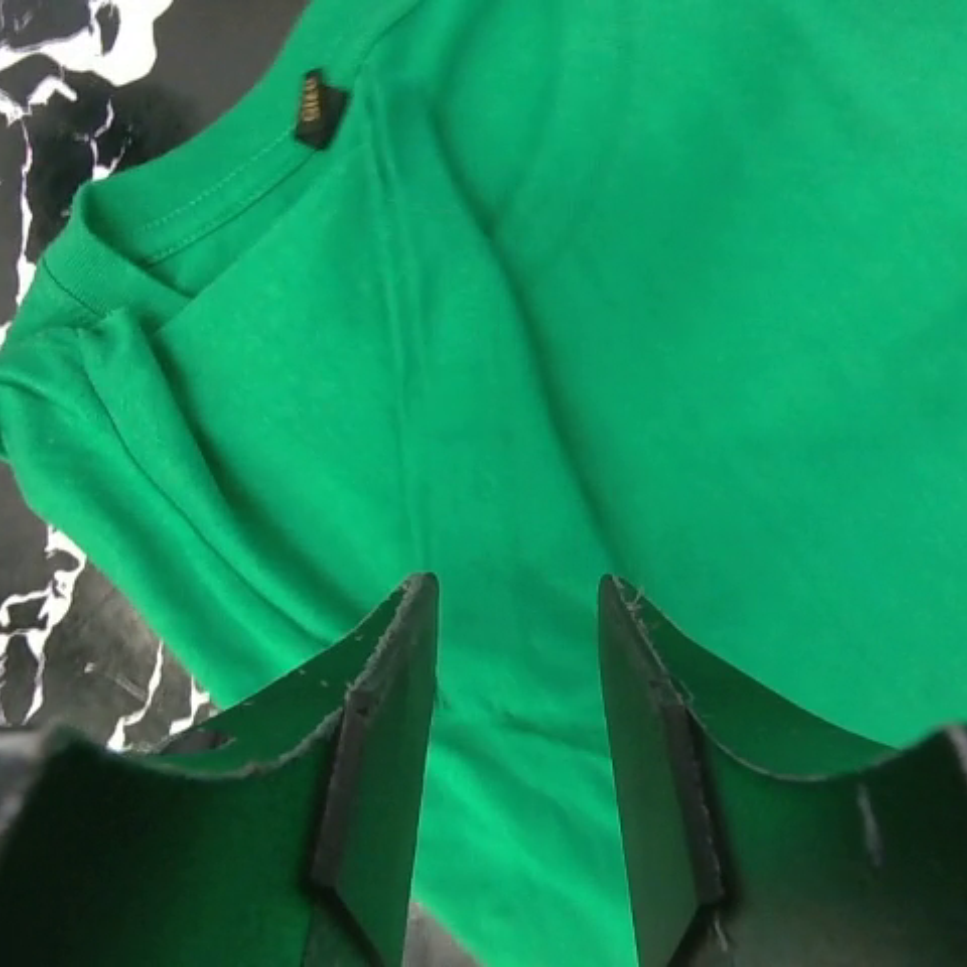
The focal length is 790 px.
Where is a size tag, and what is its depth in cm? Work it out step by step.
Position in the image: (325, 101)
Endpoints: (308, 144), (327, 84)
Apparent size = √((327 − 308)² + (144 − 84)²) = 63 px
Physical size ≈ 1.6 cm
Distance from the camera = focal length × physical size ÷ apparent size = 790 × 1.6 ÷ 63 = 20.1 cm
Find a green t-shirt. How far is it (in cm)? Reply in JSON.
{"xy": [750, 307], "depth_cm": 20.5}
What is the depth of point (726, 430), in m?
0.207
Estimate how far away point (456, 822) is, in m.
0.213
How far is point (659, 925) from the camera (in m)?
0.086
